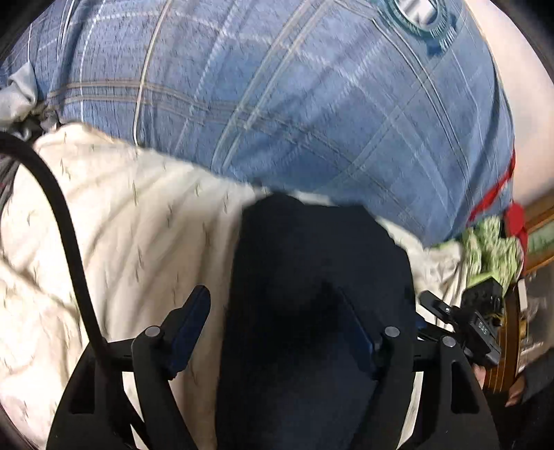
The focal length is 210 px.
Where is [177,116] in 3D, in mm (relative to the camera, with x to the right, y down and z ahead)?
(-92, -111, 168)

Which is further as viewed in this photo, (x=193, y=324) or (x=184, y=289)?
(x=184, y=289)

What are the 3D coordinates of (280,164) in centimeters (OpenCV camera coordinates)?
(0.7, -7.6, 23.2)

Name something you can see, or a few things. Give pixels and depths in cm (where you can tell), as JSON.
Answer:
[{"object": "blue plaid bedcover", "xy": [277, 104], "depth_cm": 17.6}, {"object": "folded dark navy garment", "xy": [312, 277]}, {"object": "red strap", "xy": [495, 190]}, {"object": "cream blanket", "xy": [121, 225], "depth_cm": 14.3}, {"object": "black cable", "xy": [66, 215]}]

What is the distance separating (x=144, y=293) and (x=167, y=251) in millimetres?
40

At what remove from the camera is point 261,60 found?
14.0 centimetres

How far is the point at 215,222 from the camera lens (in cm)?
20.0

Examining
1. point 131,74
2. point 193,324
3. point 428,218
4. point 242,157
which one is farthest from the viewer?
point 428,218

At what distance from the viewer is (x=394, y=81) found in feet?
0.52

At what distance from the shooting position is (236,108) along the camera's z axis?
0.17 metres

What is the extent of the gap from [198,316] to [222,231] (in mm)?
118

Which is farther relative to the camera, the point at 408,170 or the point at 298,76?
the point at 408,170

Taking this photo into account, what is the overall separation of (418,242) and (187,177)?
44.1 cm

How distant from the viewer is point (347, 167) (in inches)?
9.54

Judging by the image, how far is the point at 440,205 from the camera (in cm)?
32.3

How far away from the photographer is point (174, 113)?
6.53 inches

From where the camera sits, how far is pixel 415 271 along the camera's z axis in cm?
35.1
